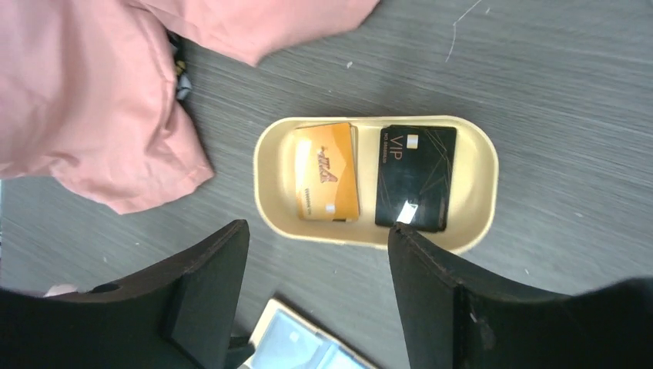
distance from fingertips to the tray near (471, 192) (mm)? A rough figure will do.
171 millimeters.
